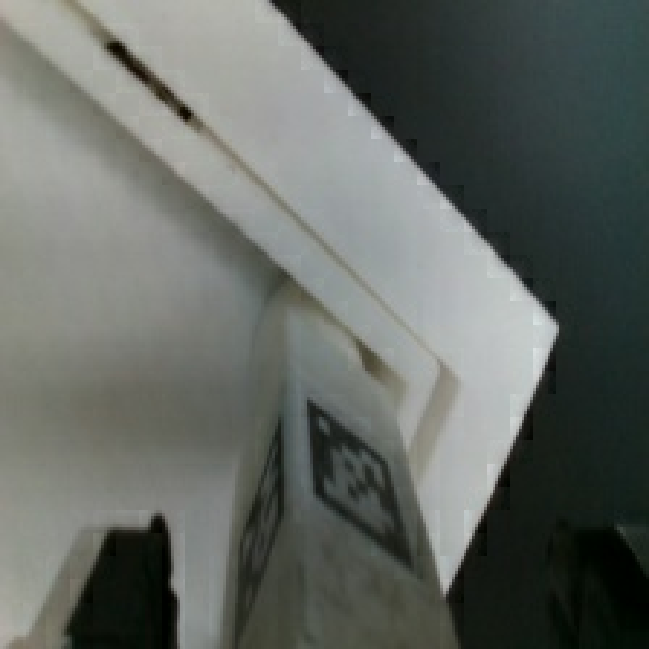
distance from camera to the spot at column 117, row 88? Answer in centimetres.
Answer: 9.9 cm
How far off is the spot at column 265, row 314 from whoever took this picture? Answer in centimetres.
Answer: 13.7 cm
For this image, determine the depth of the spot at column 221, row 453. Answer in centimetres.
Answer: 14.8 cm
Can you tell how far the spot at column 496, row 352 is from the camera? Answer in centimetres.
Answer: 12.2 cm
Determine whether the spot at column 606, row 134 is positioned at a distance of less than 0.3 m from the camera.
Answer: Yes
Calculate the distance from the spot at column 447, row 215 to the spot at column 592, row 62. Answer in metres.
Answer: 0.064 m
